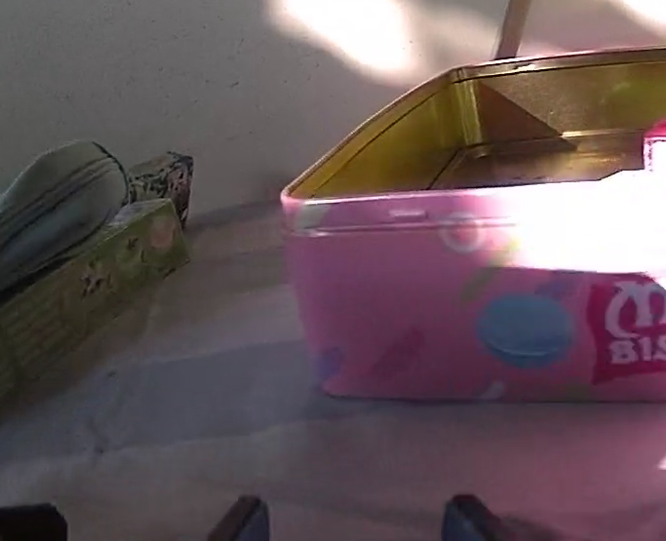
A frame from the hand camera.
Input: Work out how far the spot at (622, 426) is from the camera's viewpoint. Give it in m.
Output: 0.201 meters
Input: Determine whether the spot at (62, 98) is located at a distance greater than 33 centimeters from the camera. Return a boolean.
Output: true
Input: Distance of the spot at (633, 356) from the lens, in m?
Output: 0.202 meters
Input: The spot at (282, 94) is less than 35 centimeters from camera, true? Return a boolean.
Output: false
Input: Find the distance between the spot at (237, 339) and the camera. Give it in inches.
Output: 12.2 inches
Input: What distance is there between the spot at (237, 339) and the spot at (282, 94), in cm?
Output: 25.4 centimeters
